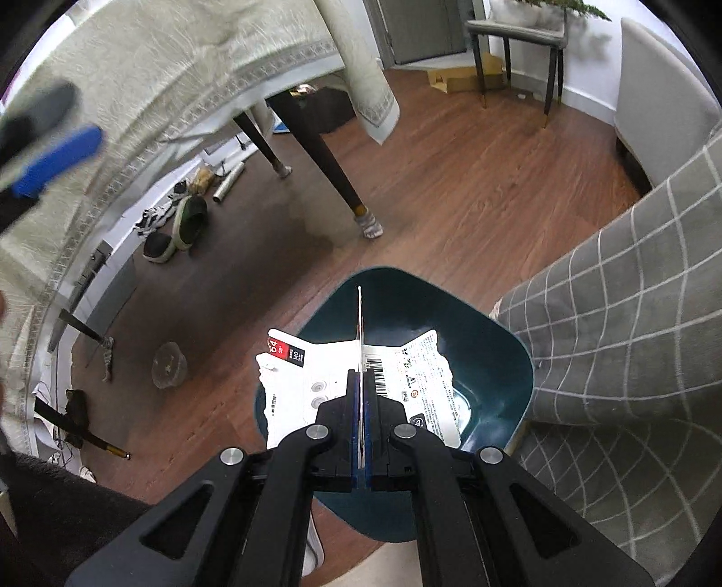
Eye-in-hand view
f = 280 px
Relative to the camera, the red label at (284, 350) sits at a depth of 149 mm.
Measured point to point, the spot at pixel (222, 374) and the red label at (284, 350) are 592 mm apart.
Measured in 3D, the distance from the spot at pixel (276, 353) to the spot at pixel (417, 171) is 810 mm.
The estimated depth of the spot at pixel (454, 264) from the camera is 603 mm.
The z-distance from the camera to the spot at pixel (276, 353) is 145 mm.
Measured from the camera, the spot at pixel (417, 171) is 787 mm away.
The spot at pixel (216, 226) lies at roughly 949 mm from the camera.
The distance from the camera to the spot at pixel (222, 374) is 630 mm.
